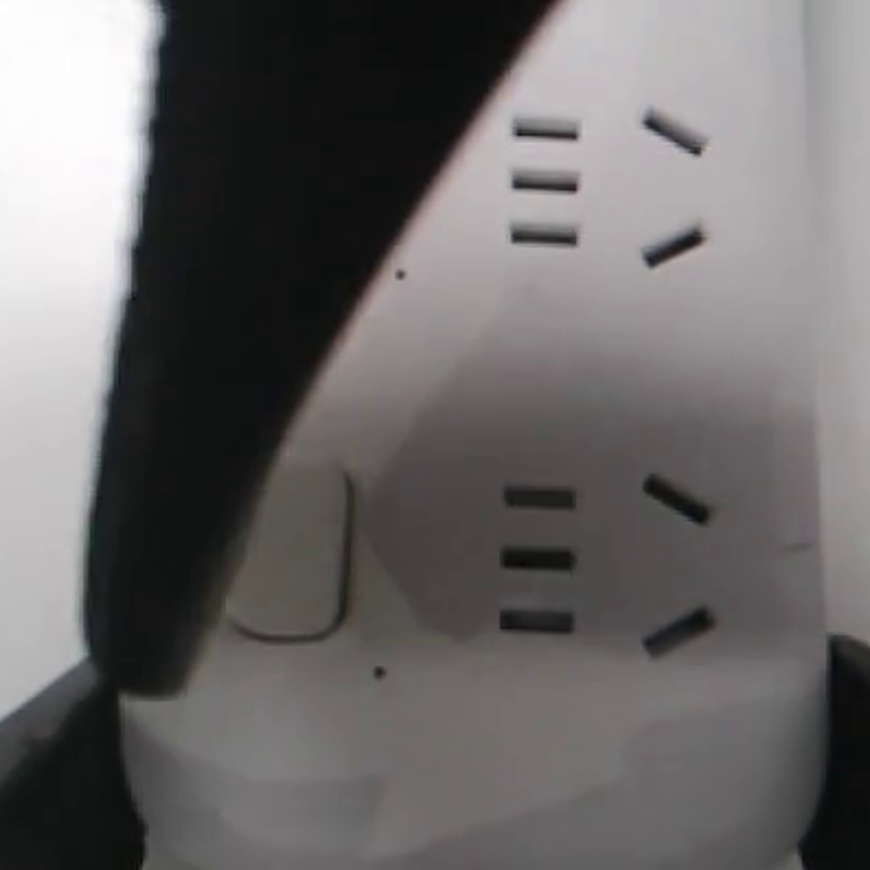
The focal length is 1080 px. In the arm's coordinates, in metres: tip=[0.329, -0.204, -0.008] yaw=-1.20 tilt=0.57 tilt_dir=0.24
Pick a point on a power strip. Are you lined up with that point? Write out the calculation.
Power strip: pixel (640, 439)
Spot straight below the gripper: (475, 764)
Error right in the picture: about 0.015 m
Error up in the picture: about 0.033 m
Picture right, in the arm's axes = (cos(yaw), sin(yaw)) = (cos(-1.20), sin(-1.20)) = (0.362, -0.932)
Picture up, in the arm's axes = (-sin(yaw), cos(yaw)) = (0.932, 0.362)
Move = error right * picture right + error up * picture up = 0.015 * (0.362, -0.932) + 0.033 * (0.932, 0.362) = (0.036, -0.002) m
New position = tip + move = (0.329, -0.204) + (0.036, -0.002) = (0.365, -0.206) m
Length of the move = sqrt(0.036^2 + (-0.002)^2) = 0.036 m
Lined up (within 0.02 m)? 0.036 >= 0.02, so no
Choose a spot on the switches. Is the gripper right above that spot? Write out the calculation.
Switches: pixel (292, 557)
Spot straight below the gripper: (475, 764)
Error right in the picture: about -0.020 m
Error up in the picture: about 0.020 m
Picture right, in the arm's axes = (cos(yaw), sin(yaw)) = (cos(-1.20), sin(-1.20)) = (0.362, -0.932)
Picture up, in the arm's axes = (-sin(yaw), cos(yaw)) = (0.932, 0.362)
Move = error right * picture right + error up * picture up = -0.020 * (0.362, -0.932) + 0.020 * (0.932, 0.362) = (0.011, 0.026) m
New position = tip + move = (0.329, -0.204) + (0.011, 0.026) = (0.340, -0.178) m
Length of the move = sqrt(0.011^2 + 0.026^2) = 0.028 m
Lined up (within 0.02 m)? 0.028 >= 0.02, so no
